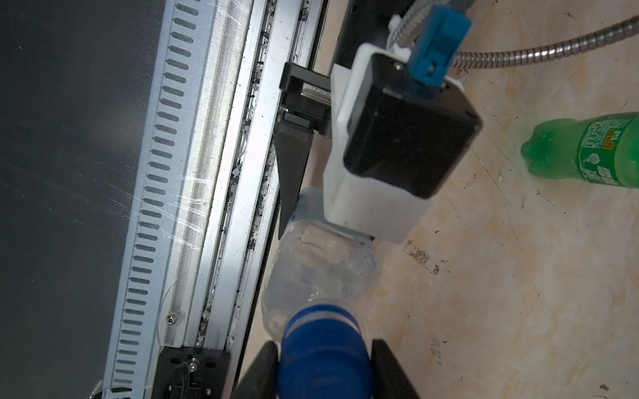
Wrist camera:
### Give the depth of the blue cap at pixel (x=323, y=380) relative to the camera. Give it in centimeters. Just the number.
8.3

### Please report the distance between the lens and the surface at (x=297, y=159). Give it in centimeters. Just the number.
15.5

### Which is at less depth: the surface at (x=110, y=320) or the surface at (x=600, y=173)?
surface at (x=600, y=173)

